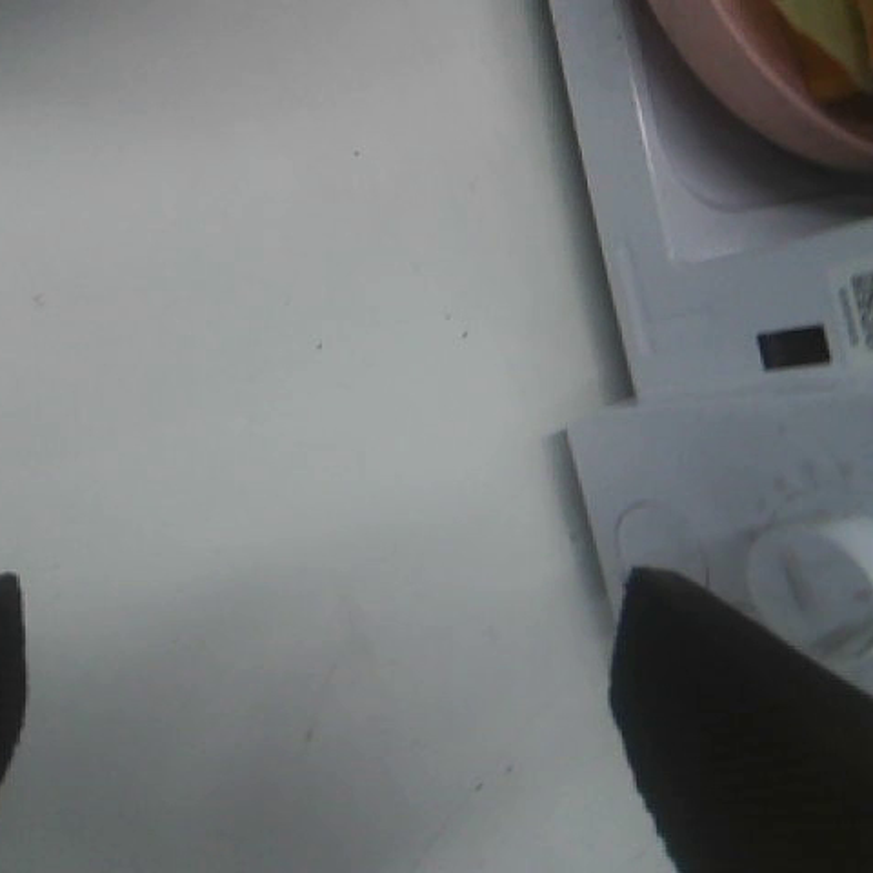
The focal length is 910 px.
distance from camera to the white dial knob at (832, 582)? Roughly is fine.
221 mm
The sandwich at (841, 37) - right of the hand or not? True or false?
True
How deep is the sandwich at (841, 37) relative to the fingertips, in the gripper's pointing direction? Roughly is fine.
235 mm
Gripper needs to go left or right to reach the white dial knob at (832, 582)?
Right
